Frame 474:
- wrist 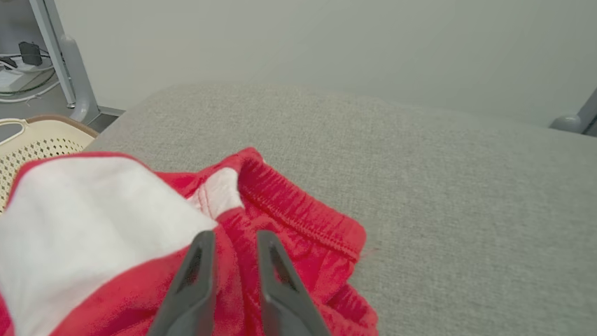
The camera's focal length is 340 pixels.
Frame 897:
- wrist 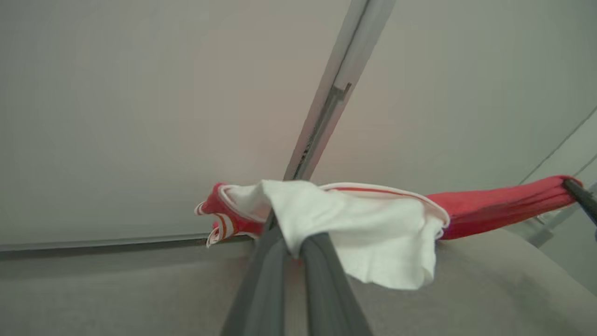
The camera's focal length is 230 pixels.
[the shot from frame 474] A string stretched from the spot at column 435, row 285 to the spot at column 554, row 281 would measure 6.3 cm.
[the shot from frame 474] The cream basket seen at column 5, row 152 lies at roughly 57.9 cm from the camera.
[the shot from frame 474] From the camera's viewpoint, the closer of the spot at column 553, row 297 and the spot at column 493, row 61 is the spot at column 553, row 297.
